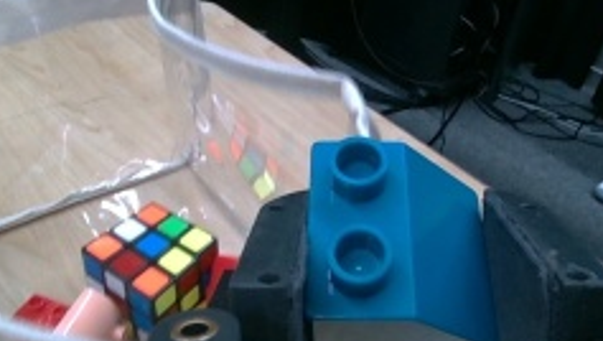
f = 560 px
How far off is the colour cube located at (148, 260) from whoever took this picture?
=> approx. 31.9 cm
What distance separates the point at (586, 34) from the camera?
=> approx. 207.7 cm
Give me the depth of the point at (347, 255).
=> approx. 7.7 cm
